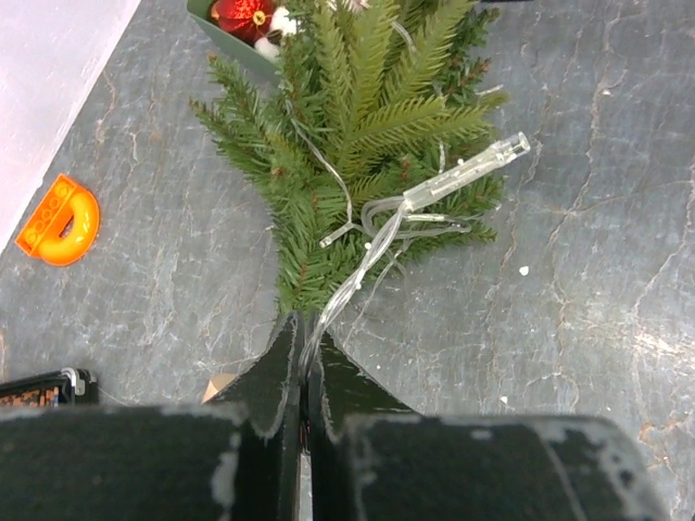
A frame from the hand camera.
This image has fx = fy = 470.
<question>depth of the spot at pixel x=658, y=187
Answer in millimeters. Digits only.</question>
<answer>359</answer>
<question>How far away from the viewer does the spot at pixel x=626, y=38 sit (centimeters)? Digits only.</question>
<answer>39.3</answer>
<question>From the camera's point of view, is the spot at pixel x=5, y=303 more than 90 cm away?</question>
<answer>nope</answer>
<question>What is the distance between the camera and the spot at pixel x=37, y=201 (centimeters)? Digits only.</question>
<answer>55.2</answer>
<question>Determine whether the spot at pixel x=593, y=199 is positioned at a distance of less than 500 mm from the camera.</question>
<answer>yep</answer>
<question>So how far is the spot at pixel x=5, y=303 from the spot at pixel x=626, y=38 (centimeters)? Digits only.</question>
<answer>68.4</answer>
